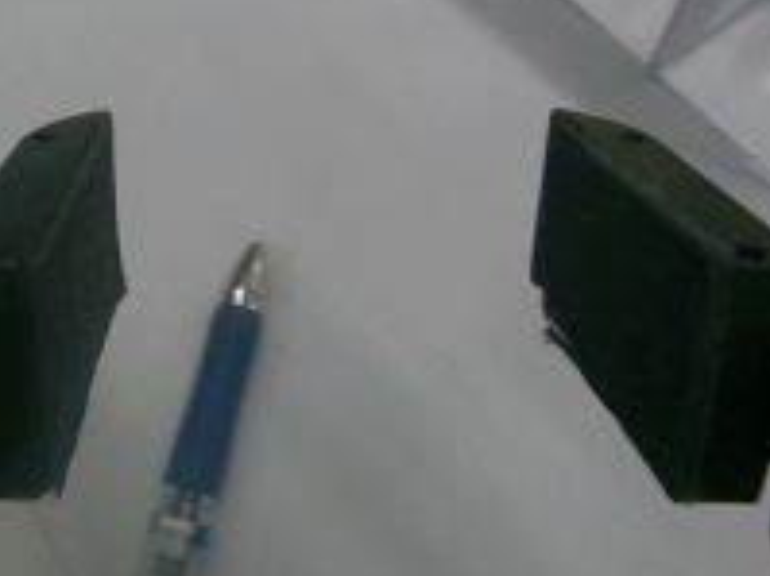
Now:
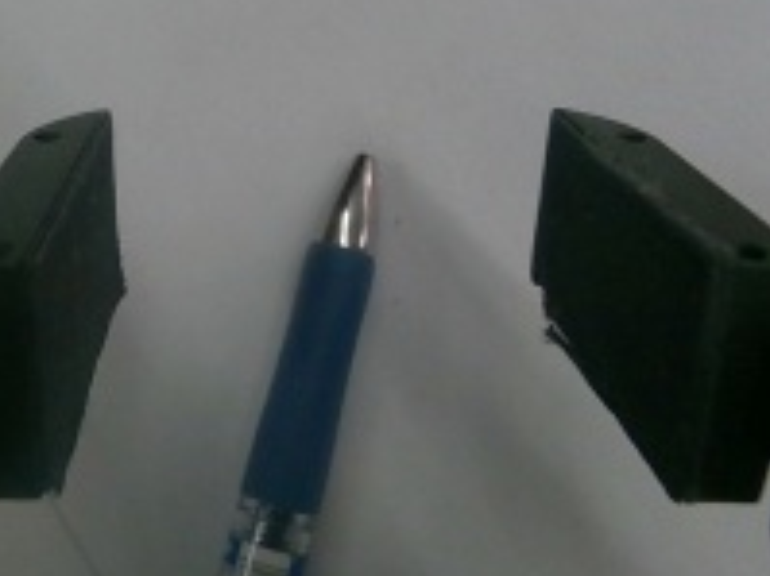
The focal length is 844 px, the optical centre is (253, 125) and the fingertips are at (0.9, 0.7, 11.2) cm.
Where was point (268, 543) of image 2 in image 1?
[179, 515]
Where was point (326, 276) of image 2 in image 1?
[227, 328]
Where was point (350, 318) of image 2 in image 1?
[243, 357]
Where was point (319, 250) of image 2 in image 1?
[222, 311]
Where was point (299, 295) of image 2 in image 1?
[209, 340]
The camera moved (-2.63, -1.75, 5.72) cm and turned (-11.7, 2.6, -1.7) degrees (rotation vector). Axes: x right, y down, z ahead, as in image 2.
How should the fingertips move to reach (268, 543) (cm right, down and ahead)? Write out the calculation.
Same point in image 1: (179, 515)
Lens distortion: small
With the camera's turn undone = (179, 515) rotated by (11.7, -2.6, 1.7) degrees = (138, 320)
Shift in y = 320 − 543 = -223 px
Pixels from centre = 320 − 125 = 195 px
Depth = (focal length × move down − pixels from centre × move ahead) ÷ shift = (844 × (-1.75) − 195 × 5.72) ÷ (-223) = (-1477 − 1115.4) ÷ (-223) = -2592.4 ÷ (-223) = 11.6 cm
Right of the camera = (x − centre x) × depth ÷ focal length = (268 − 253) × 11.6 ÷ 844 = 0.2 cm
Down from the camera = (y − centre y) × depth ÷ focal length = (543 − 125) × 11.6 ÷ 844 = 5.7 cm
Offset = (right, down, depth) − fingertips = (0.2, 5.7, 11.6) − (0.9, 0.7, 11.2) = (-0.7, 5.0, 0.4) cm
Between the fingers? no
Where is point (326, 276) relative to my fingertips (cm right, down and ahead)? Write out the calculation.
Same point in image 1: (227, 328)
Lens distortion: small
With the camera's turn undone = (227, 328) rotated by (11.7, -2.6, 1.7) degrees = (186, 151)
Shift in x = 186 − 326 = -140 px
Pixels from centre = 186 − 253 = -67 px
Depth = (focal length × move right − pixels from centre × move ahead) ÷ shift = (844 × (-2.63) − (-67) × 5.72) ÷ (-140) = (-2219.72 − (-383.24)) ÷ (-140) = -1836.48 ÷ (-140) = 13.1 cm
Right of the camera = (x − centre x) × depth ÷ focal length = (326 − 253) × 13.1 ÷ 844 = 1.1 cm
Down from the camera = (y − centre y) × depth ÷ focal length = (276 − 125) × 13.1 ÷ 844 = 2.3 cm
Offset = (right, down, depth) − fingertips = (1.1, 2.3, 13.1) − (0.9, 0.7, 11.2) = (0.2, 1.6, 1.9) cm
Between the fingers? no
